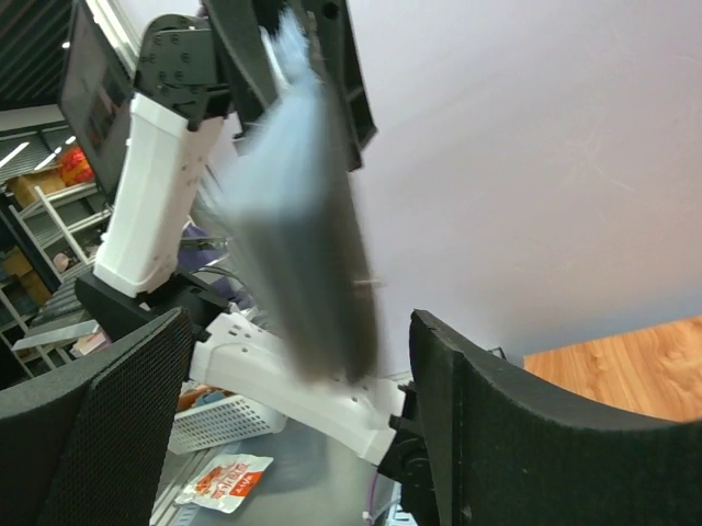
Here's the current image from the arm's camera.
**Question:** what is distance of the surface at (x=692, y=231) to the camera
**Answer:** 59 centimeters

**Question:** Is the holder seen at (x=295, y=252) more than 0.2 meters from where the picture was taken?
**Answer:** no

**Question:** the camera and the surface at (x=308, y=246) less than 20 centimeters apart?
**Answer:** yes

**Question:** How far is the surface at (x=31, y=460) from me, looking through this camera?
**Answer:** 6 centimeters

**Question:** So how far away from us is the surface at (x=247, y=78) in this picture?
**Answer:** 21 centimeters

